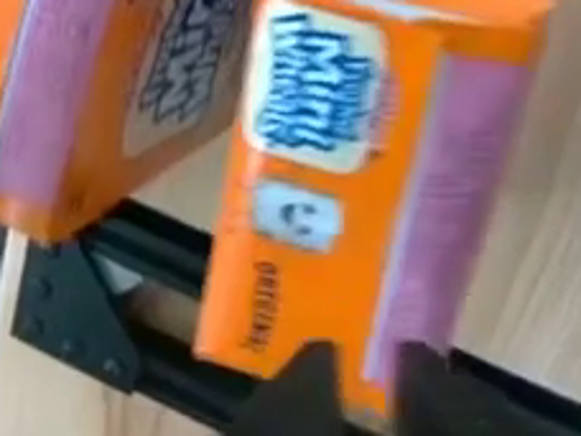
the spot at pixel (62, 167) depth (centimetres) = 14.1
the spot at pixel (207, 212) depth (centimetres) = 27.3
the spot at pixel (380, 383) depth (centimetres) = 13.1
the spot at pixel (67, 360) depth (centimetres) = 34.5
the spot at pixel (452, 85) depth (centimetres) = 11.2
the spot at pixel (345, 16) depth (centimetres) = 11.4
